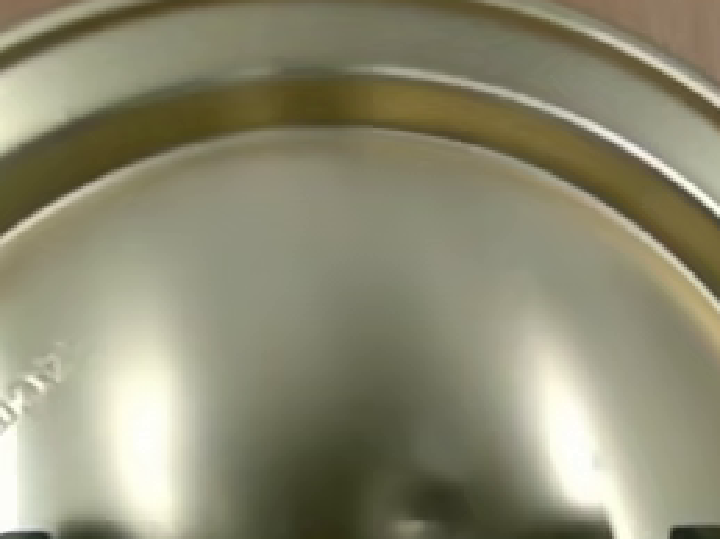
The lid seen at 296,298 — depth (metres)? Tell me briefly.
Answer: The range from the camera to the lid seen at 296,298 is 0.134 m.
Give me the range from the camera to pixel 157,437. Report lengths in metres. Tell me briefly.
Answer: Pixel 157,437 is at a depth of 0.134 m.
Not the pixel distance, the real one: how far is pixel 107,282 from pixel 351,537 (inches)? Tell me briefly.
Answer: The distance from pixel 107,282 to pixel 351,537 is 1.7 in.
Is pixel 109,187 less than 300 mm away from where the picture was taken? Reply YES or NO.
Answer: YES.
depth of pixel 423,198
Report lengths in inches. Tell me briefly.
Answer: Pixel 423,198 has a depth from the camera of 5.4 in.
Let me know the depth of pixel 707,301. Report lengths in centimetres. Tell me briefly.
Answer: The range from the camera to pixel 707,301 is 13.8 cm.
